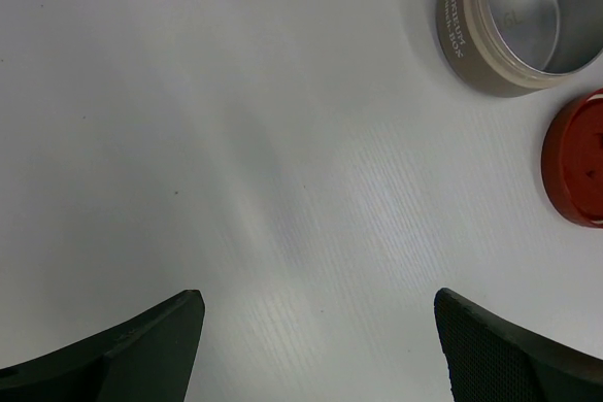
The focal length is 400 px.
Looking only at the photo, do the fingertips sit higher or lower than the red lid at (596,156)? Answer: lower
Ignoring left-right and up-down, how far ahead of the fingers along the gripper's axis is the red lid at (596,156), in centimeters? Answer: 19.9
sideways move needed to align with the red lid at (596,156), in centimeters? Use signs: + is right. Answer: 23.9
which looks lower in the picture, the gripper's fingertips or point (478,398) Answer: point (478,398)
